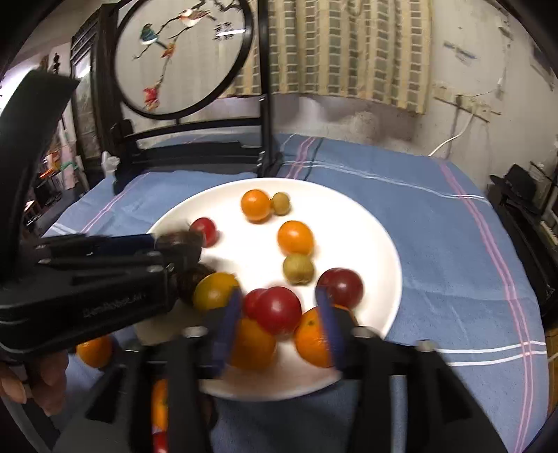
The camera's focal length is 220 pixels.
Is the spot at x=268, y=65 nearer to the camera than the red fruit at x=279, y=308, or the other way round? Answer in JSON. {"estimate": "red fruit at x=279, y=308"}
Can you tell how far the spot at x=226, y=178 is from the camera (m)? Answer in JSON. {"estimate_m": 0.362}
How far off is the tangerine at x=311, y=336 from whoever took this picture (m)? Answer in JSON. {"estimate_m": 0.122}
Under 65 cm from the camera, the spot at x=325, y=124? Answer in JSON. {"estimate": false}
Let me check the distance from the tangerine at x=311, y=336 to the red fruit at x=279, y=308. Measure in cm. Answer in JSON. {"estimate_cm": 2.8}
